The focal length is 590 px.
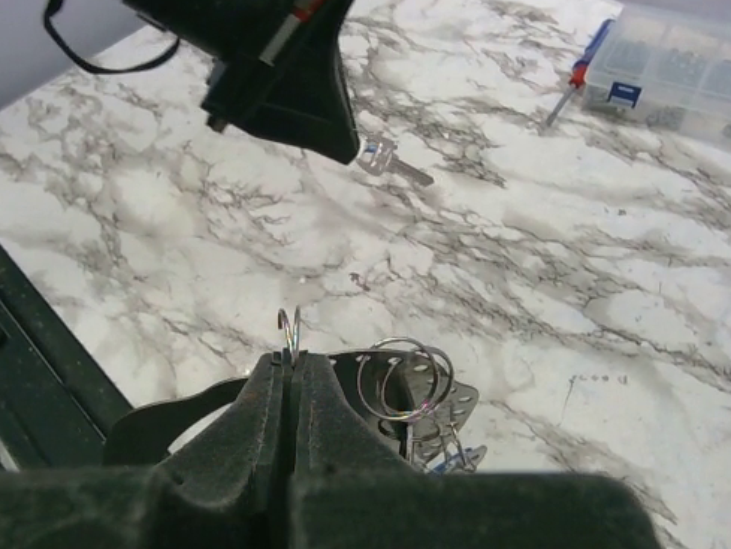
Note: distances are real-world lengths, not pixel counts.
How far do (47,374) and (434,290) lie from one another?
0.338 meters

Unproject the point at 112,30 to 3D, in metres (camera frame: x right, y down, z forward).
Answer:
(-0.358, -0.346, 0.811)

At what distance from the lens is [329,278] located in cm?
51.6

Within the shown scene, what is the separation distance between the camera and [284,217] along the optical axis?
0.562 m

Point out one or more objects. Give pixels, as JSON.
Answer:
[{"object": "thin silver-grey wire keyring", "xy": [287, 325]}]

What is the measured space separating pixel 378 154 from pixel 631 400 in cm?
32.6

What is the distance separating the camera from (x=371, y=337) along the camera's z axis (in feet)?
1.571

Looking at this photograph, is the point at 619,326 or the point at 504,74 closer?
the point at 619,326

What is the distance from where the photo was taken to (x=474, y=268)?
0.512 m

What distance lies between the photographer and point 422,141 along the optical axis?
0.611 meters

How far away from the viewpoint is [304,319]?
49.3 centimetres

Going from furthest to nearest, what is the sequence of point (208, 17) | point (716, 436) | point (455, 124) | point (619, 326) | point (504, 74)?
point (504, 74), point (455, 124), point (619, 326), point (716, 436), point (208, 17)

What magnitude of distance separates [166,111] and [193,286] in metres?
0.264

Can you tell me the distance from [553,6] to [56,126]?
2.028 feet

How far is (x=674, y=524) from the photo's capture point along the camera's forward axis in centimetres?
38.3

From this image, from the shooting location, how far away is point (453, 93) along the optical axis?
2.135 ft

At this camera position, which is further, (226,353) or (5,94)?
(5,94)

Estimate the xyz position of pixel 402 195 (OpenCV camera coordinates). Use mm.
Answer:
(35, -76, 568)
